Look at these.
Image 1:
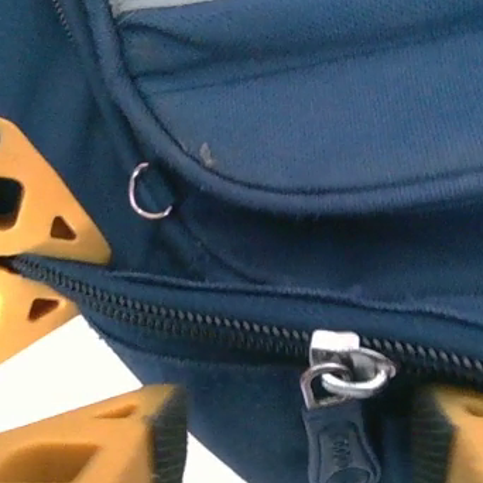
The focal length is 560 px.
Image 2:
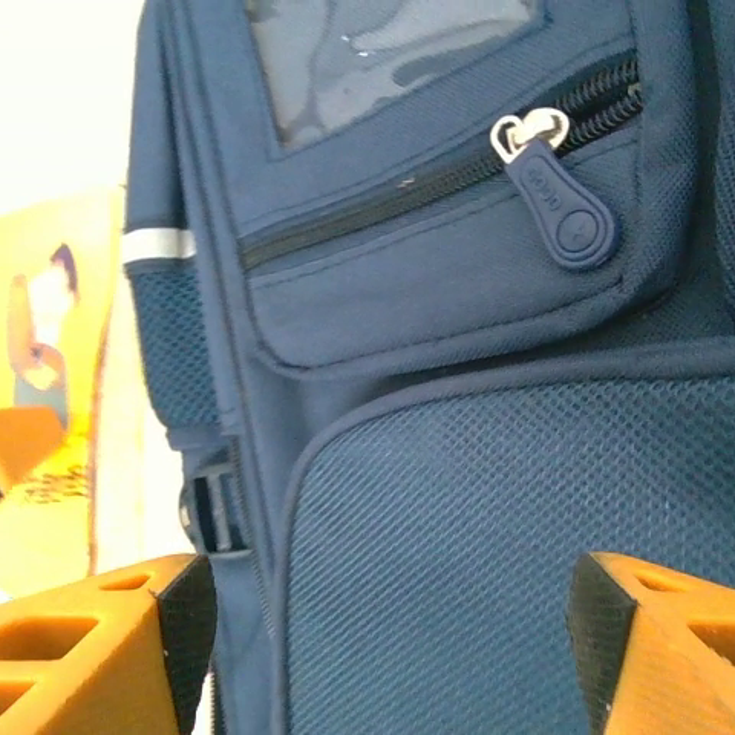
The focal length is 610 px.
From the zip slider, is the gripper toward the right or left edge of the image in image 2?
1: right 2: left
2: left
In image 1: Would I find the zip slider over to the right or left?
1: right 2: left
1: right
